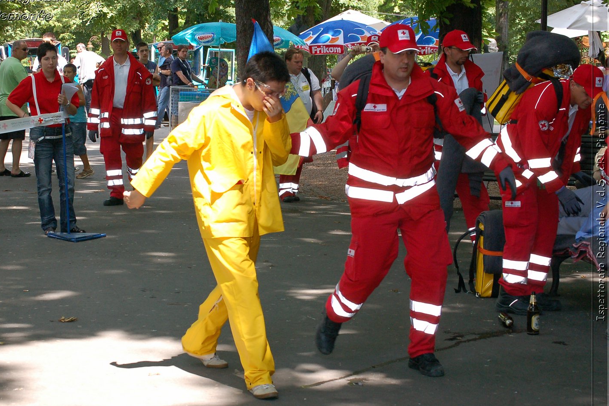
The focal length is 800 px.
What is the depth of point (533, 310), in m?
5.71
